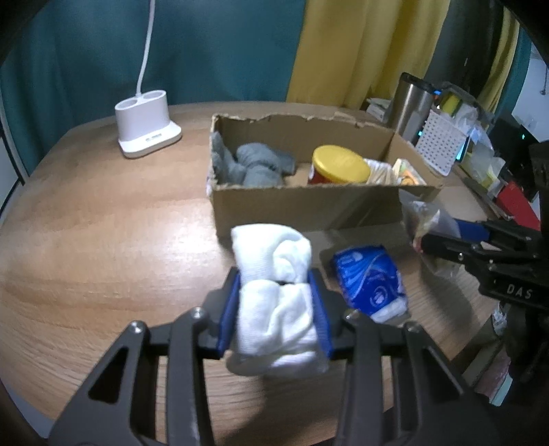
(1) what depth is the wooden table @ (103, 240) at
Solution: approx. 16.5 centimetres
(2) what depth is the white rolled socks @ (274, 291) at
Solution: approx. 9.9 centimetres
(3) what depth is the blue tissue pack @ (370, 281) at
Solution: approx. 15.8 centimetres
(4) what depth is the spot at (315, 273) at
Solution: approx. 11.2 centimetres
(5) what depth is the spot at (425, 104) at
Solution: approx. 29.9 centimetres
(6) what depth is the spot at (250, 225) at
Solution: approx. 12.5 centimetres
